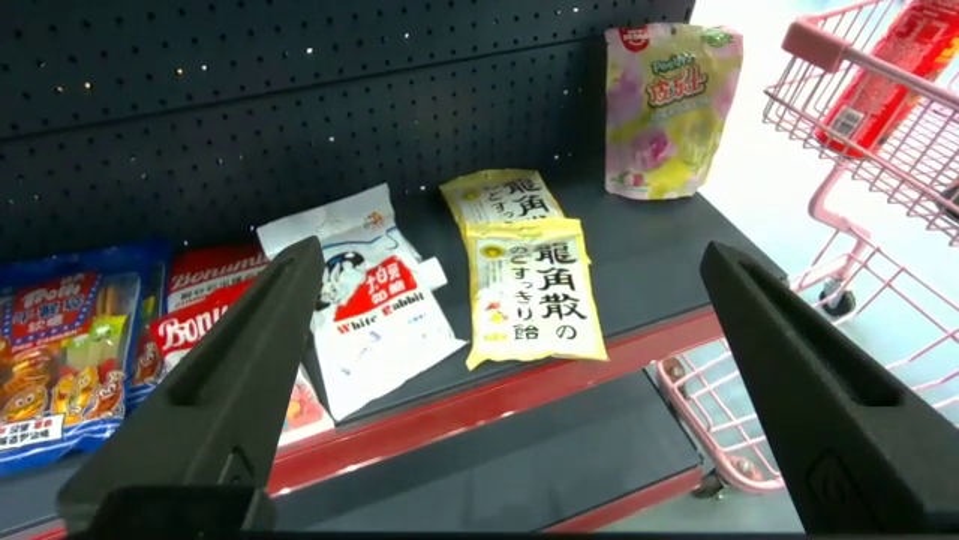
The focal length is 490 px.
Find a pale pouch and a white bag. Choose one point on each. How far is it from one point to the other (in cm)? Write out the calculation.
Pale pouch: at (670, 104), depth: about 57.8 cm
White bag: at (367, 300), depth: about 47.2 cm
Offset across the image: about 40.3 cm
Depth offset = 57.8 - 47.2 = 10.6 cm
Total distance = sqrt(offset across the image^2 + depth offset^2) = sqrt(40.3^2 + 10.6^2) = 41.7 cm
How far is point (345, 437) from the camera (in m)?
0.428
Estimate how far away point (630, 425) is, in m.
0.845
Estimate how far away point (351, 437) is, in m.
0.429
